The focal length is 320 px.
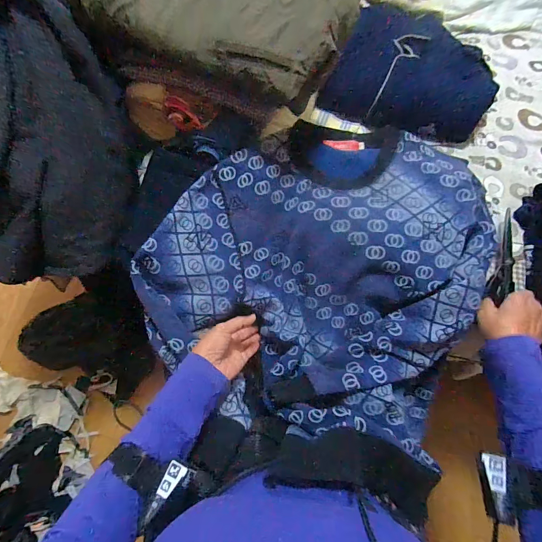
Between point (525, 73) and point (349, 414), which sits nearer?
point (349, 414)

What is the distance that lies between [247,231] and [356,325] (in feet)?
0.77

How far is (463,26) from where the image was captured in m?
0.76

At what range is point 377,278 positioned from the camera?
0.51 m

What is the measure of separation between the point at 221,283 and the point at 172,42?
14.46 inches

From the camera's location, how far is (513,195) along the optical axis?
24.36 inches

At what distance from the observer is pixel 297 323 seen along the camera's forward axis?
55.0cm

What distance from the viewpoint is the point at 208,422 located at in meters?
0.43

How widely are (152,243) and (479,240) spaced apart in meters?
0.50

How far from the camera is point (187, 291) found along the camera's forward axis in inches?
20.69

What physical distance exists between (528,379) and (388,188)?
12.59 inches

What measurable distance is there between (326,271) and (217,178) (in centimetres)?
23.6

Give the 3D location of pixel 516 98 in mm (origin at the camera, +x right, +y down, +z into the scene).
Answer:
(506, -355, 703)

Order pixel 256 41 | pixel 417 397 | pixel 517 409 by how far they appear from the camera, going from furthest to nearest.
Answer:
pixel 417 397
pixel 256 41
pixel 517 409

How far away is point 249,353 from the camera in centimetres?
54.0

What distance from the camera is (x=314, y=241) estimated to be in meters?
0.54

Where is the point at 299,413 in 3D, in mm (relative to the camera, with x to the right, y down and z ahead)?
(41, 209, 467)

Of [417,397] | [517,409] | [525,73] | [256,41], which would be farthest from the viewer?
[525,73]

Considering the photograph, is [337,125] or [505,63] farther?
[505,63]

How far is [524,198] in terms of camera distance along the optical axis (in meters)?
0.62

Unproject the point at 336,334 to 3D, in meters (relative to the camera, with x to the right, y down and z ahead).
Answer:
(0.107, 0.106, 0.538)

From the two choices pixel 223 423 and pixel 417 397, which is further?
pixel 417 397

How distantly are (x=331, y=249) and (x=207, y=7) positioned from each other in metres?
0.39
